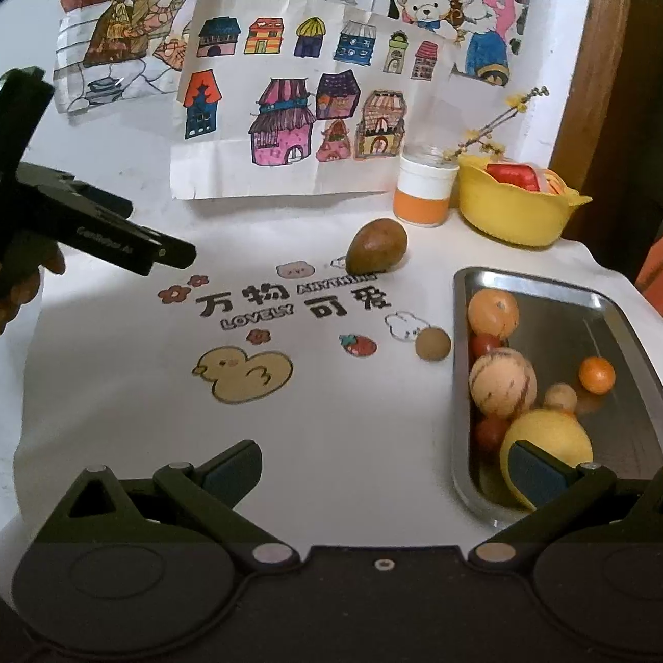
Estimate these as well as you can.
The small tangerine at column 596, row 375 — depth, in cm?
about 28.3 centimetres
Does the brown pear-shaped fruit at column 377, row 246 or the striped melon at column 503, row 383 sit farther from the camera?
the brown pear-shaped fruit
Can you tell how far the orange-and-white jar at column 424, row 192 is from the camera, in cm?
about 48.3 centimetres
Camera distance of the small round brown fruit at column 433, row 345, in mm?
about 295 millimetres
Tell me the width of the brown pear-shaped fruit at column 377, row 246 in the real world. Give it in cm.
about 6.2 centimetres
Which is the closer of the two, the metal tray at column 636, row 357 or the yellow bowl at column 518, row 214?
the metal tray
